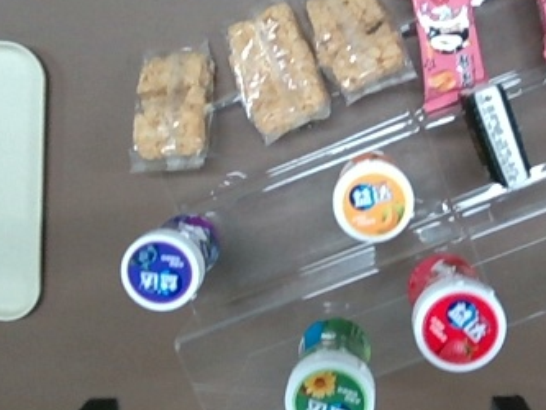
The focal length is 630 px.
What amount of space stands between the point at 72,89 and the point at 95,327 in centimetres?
23.1

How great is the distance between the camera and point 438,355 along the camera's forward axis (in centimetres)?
36.9

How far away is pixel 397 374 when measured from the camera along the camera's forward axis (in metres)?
0.616

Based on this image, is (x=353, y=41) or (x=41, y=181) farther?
(x=41, y=181)

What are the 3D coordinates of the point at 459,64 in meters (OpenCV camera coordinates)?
(0.152, -0.114, 0.497)

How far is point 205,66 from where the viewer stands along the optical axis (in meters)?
0.569

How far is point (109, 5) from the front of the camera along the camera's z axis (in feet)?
1.954

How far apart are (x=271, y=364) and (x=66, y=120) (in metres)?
0.305

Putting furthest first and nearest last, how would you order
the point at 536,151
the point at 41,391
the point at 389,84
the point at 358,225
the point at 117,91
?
the point at 41,391 > the point at 117,91 > the point at 536,151 > the point at 389,84 > the point at 358,225

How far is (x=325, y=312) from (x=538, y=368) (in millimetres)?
217

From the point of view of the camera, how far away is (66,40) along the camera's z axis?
0.606 meters

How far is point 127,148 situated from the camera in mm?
615

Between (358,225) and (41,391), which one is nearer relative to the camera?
(358,225)

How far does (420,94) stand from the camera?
21.99 inches

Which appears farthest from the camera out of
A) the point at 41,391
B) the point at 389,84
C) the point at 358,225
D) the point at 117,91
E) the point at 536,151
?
the point at 41,391

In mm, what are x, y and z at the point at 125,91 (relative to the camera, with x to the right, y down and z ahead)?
(-135, -107, 607)

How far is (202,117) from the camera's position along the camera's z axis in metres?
0.560

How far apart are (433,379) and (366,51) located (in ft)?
1.064

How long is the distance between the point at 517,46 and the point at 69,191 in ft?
1.446

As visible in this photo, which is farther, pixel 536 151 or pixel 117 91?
pixel 117 91

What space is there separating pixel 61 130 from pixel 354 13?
29.7cm

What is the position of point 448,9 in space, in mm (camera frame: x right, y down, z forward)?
(141, -158, 490)

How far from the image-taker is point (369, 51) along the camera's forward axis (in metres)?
0.517
